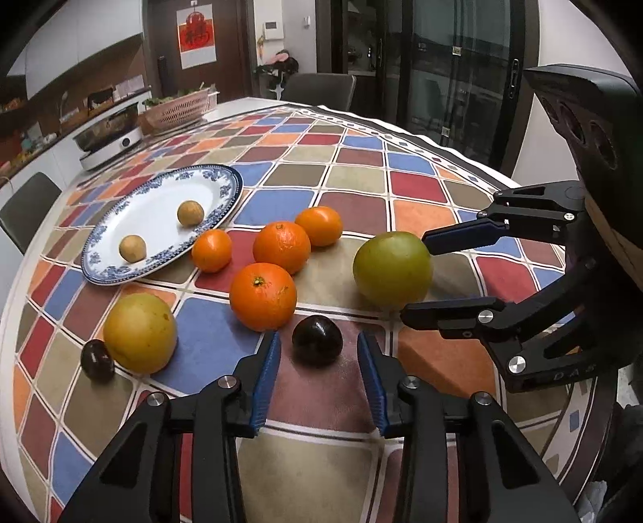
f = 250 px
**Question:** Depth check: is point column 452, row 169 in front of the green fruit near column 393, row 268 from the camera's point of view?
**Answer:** no

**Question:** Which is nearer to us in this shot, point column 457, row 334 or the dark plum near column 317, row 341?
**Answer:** point column 457, row 334

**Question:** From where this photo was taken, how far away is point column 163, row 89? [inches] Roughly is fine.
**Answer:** 54 in

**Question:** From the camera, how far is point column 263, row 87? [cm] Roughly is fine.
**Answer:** 173 cm

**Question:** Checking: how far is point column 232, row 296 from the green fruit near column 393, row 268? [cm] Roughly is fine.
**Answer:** 9 cm

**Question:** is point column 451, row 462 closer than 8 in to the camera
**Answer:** yes

